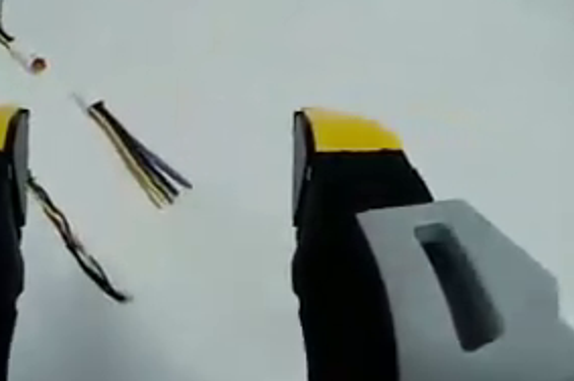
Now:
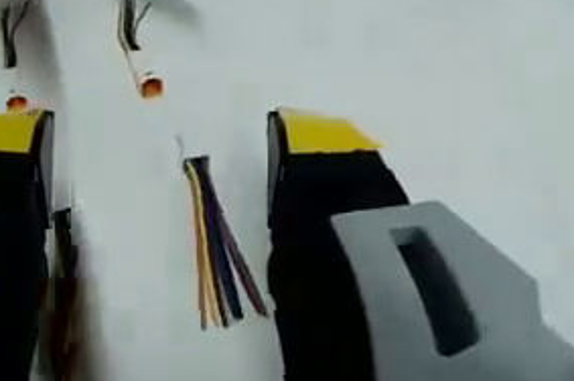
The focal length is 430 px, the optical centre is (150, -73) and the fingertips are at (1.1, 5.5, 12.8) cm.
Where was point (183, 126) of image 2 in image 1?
[75, 87]
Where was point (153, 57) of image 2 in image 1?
[26, 42]
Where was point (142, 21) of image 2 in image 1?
[3, 13]
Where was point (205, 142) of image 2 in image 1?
[96, 92]
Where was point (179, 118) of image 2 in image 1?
[70, 82]
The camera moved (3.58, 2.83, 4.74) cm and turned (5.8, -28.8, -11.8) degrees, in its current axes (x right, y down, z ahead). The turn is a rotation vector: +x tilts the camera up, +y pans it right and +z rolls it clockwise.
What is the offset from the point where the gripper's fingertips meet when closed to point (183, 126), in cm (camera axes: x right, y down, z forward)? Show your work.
In image 1: (75, 87)
Lens distortion: too large to triangulate
Estimated depth ≈ 16.7 cm
Right of the camera ≈ 1.4 cm
Down from the camera ≈ 8.4 cm
Offset = (right, down, depth) - fingertips = (1.4, 8.4, 16.7) - (1.1, 5.5, 12.8) = (0.3, 2.9, 3.9) cm
Is that point where the fingertips would close? no
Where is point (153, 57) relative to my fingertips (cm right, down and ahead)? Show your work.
In image 1: (26, 42)
Lens distortion: too large to triangulate
Estimated depth ≈ 21.5 cm
Right of the camera ≈ 0.1 cm
Down from the camera ≈ 6.7 cm
Offset = (right, down, depth) - fingertips = (0.1, 6.7, 21.5) - (1.1, 5.5, 12.8) = (-1.0, 1.2, 8.7) cm
Is that point where the fingertips would close? no
